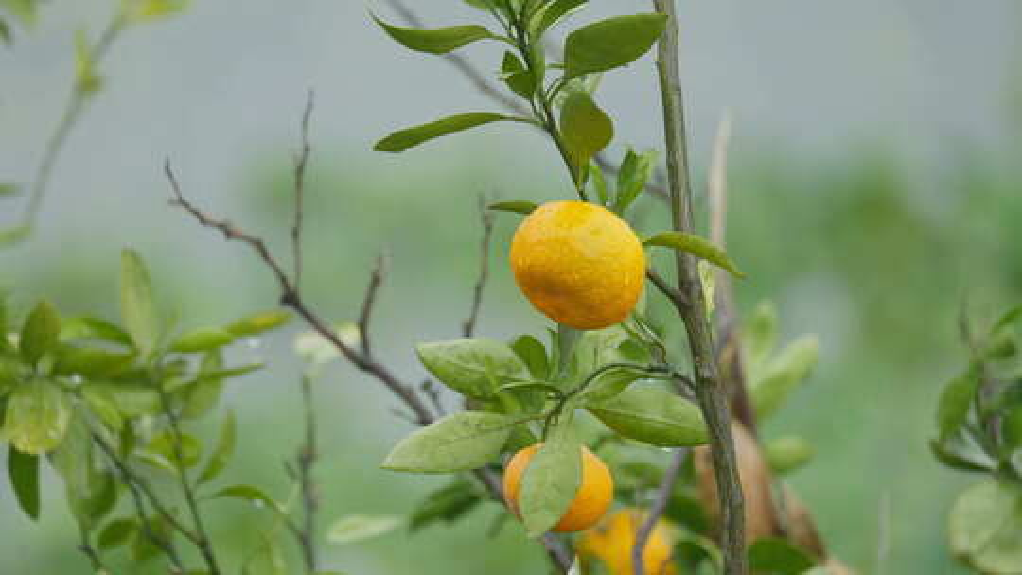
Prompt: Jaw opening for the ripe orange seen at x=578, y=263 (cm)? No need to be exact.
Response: roughly 5 cm

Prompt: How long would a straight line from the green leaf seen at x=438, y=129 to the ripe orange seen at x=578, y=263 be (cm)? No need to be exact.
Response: roughly 7 cm

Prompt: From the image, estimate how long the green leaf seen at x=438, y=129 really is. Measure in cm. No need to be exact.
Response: roughly 5 cm

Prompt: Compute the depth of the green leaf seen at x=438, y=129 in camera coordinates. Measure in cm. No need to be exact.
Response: roughly 61 cm

